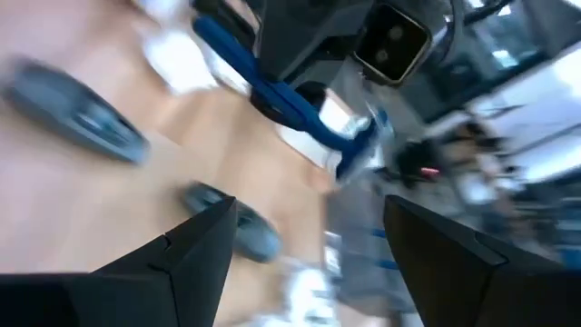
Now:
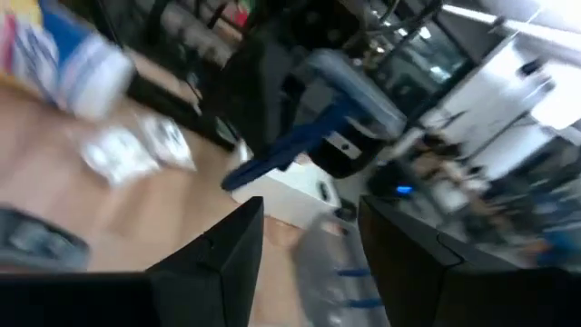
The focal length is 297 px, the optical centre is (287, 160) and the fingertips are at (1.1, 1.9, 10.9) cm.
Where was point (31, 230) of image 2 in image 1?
[101, 113]
